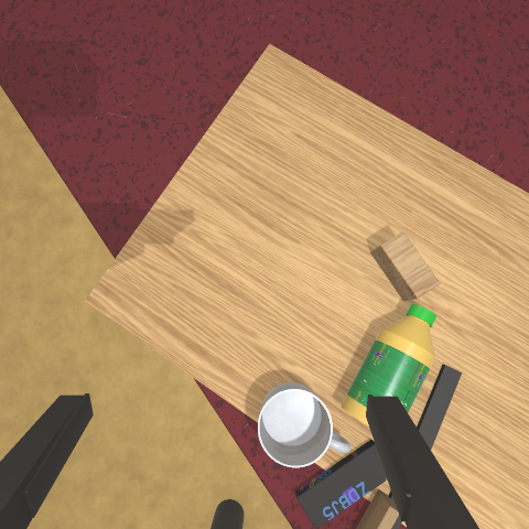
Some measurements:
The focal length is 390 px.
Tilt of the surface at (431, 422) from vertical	90 deg
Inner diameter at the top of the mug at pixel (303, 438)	7 cm
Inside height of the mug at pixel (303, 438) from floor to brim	6 cm
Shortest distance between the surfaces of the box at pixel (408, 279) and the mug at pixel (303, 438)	15 cm
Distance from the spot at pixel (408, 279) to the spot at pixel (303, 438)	22 cm
